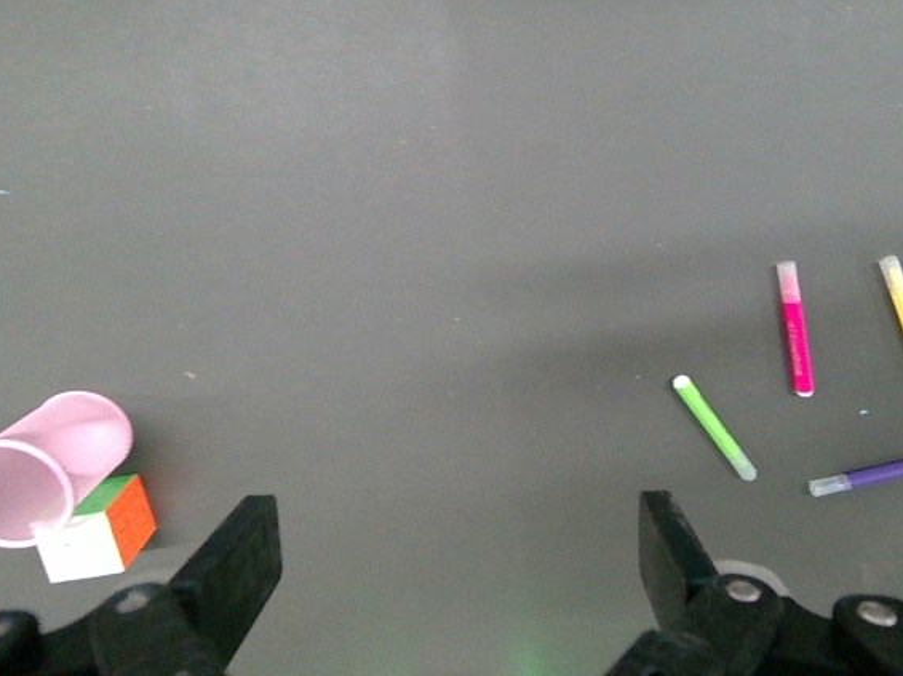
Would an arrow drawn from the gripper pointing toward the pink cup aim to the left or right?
Left
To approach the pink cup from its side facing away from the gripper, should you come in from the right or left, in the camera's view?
Left
